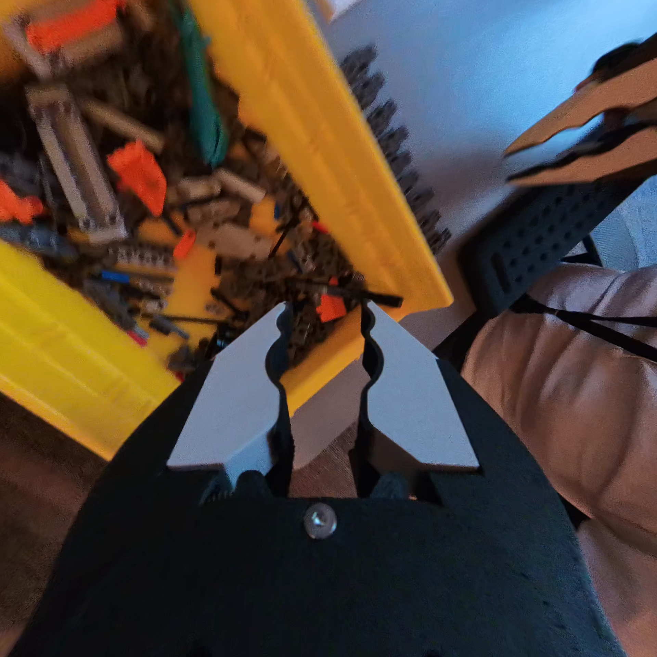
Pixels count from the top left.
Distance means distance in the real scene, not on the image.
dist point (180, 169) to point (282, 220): 8 centimetres
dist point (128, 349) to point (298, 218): 17 centimetres
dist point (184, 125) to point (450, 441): 25 centimetres
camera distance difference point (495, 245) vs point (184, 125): 11 centimetres
